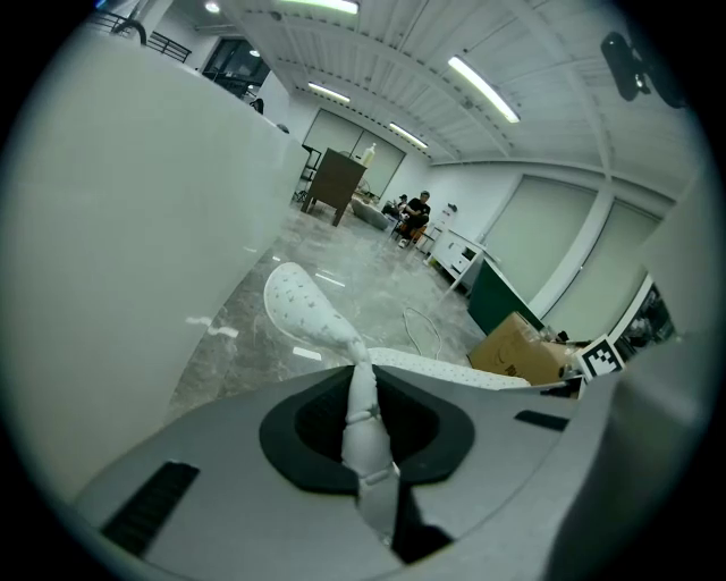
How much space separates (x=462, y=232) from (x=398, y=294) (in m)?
2.941

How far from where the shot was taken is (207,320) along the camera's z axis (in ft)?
1.308

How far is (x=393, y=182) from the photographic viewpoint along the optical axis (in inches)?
214.12

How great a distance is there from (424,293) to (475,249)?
1.394 m

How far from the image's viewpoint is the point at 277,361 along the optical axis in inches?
18.09

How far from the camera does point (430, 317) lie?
123.8 centimetres

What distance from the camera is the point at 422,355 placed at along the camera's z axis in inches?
32.41

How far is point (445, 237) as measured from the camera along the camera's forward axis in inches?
115.05

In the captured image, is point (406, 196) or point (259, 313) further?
point (406, 196)

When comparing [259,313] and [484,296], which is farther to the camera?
[484,296]

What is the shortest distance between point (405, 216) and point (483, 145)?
2.588m

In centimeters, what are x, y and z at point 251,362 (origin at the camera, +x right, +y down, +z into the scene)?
(-31.1, 22.0, 41.4)

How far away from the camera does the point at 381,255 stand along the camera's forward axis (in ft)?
6.278

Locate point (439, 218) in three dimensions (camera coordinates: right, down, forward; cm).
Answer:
(184.6, -156.9, 365.2)

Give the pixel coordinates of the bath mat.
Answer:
[366, 414]

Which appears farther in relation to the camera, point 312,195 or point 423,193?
point 423,193

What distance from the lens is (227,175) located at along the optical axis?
0.833 feet

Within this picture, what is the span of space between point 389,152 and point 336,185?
4882 millimetres
